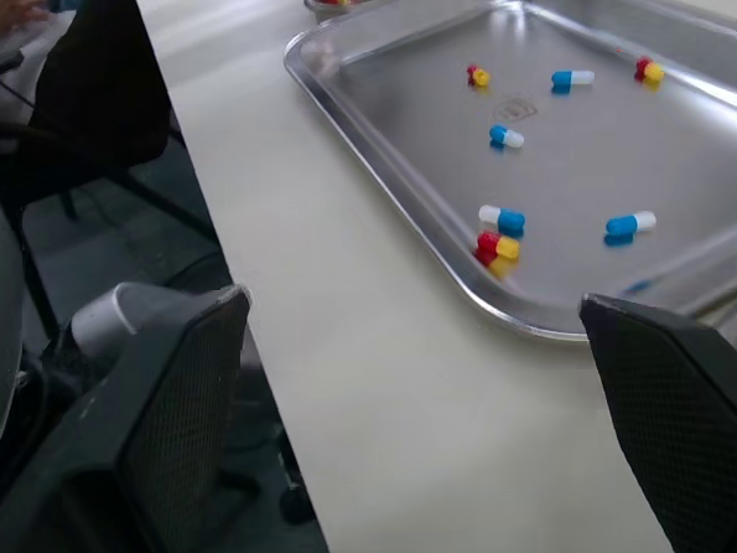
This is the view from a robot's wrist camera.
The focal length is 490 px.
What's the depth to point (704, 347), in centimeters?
Roughly 7.0 cm
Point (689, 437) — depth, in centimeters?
Roughly 6.7 cm
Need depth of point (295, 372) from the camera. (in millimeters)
Roughly 187 mm
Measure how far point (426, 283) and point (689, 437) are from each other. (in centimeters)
Roughly 13.9 cm
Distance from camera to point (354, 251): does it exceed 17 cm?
Yes
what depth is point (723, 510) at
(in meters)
Roughly 0.062 m
